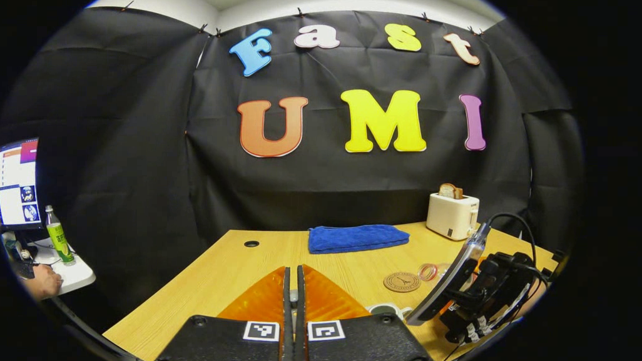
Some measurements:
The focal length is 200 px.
From the viewpoint of this photo, the point at (426, 166) is 28.9 inches away.
Along the camera's viewing axis, the point at (223, 151) is 30.5 inches out.
The point at (177, 287) and the point at (223, 151) are 25.3 inches apart.
Measured in 3D, the distance from the point at (251, 99) to the point at (426, 166) is 32.5 inches.
From the lens, the point at (378, 42) is about 29.4 inches away.
The straight-line distance between the point at (378, 42) and the point at (244, 172) is 38.1 inches.
The camera sees the point at (377, 323) at a depth of 2.5 inches.
